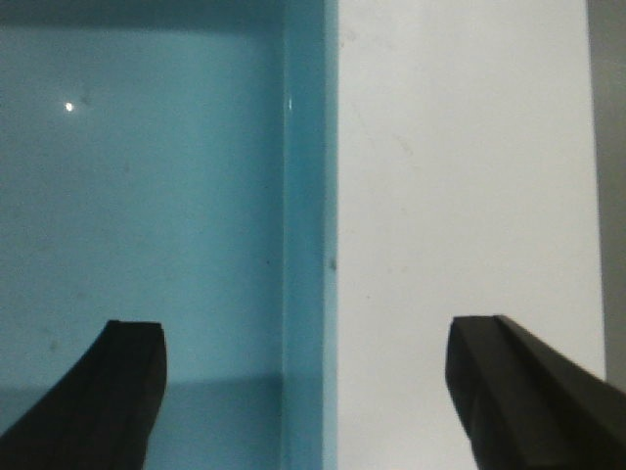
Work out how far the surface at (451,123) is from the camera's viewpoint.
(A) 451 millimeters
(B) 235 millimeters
(B)

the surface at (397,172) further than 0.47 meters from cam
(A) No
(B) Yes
(A)

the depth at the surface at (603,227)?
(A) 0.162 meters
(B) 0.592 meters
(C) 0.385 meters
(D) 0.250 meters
(D)

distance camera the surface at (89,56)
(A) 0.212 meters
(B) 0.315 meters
(A)

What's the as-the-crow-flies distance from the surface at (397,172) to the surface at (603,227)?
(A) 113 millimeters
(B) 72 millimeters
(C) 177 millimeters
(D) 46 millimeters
(A)

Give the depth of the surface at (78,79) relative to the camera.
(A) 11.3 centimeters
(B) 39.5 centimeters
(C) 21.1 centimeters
(C)

